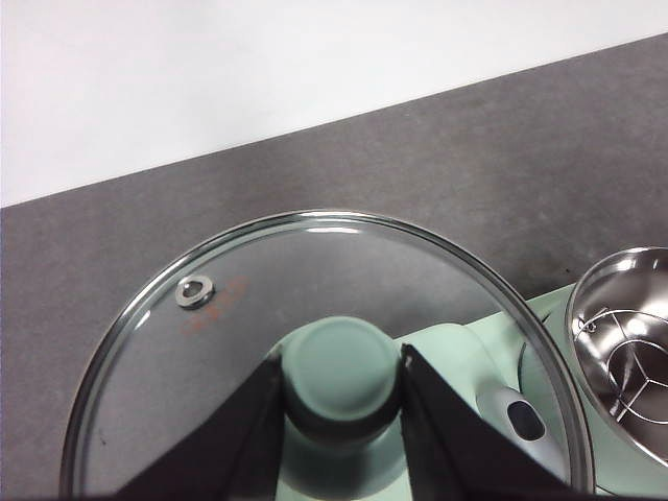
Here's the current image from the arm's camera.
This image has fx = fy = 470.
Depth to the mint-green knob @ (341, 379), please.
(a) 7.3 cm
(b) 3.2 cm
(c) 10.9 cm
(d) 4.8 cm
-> c
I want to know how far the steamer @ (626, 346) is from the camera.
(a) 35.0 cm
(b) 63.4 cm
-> a
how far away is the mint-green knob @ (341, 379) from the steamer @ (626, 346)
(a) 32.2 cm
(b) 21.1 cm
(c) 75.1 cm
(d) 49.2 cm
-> a
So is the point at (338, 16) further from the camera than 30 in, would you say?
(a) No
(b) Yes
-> a
